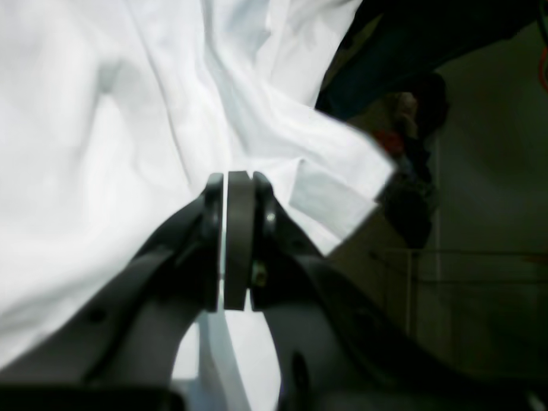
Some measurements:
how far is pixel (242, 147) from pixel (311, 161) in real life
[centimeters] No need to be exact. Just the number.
4

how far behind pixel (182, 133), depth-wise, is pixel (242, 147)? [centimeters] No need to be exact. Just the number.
2

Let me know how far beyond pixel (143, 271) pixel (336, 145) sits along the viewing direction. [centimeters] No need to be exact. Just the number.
10

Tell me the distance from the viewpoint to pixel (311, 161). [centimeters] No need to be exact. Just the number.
17

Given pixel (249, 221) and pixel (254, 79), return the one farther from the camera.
pixel (254, 79)

